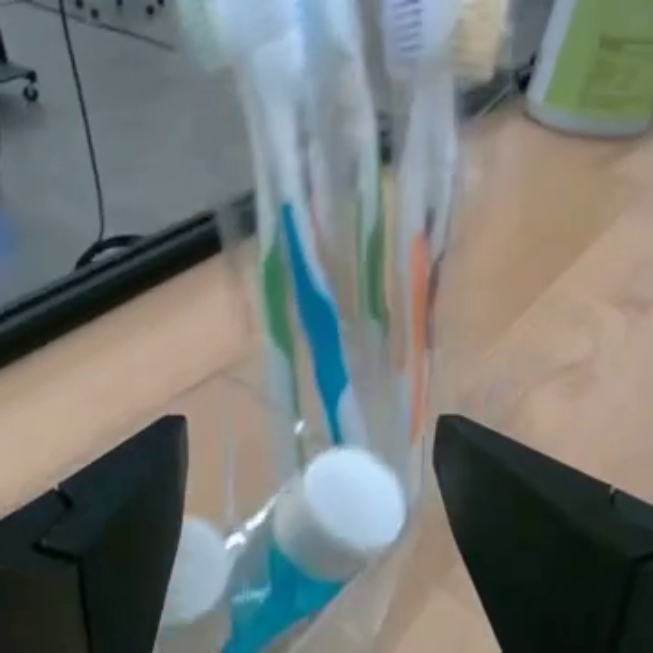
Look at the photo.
| object width the white cap at (341, 510) | 28mm. |
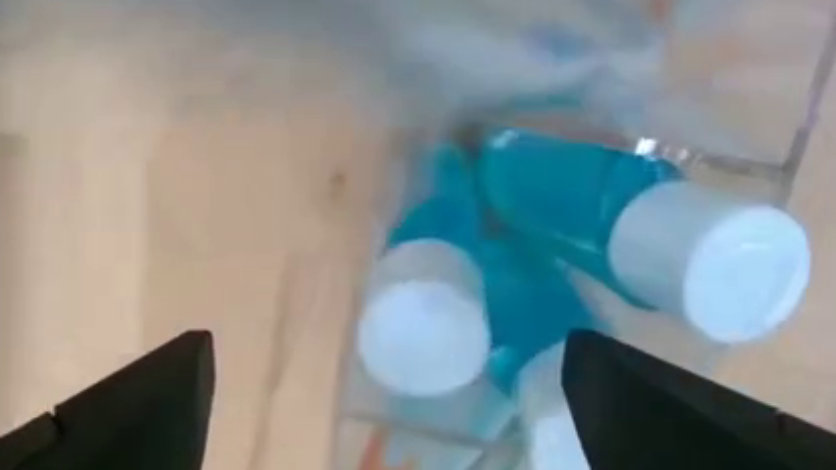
| object width the white-capped blue bottle at (699, 253) | 23mm. |
